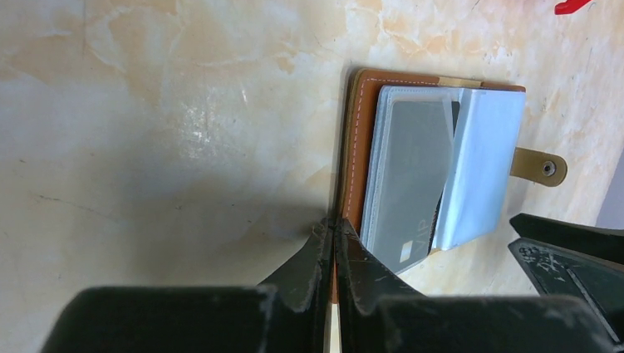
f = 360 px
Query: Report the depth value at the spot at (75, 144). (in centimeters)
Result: about 8.8 cm
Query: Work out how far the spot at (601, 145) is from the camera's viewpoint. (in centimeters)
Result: about 45.4 cm
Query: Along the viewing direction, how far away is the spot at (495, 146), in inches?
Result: about 8.3 in
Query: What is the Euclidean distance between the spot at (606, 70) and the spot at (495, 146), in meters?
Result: about 0.286 m
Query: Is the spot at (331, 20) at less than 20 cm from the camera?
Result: yes
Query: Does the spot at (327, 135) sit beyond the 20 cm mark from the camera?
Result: no
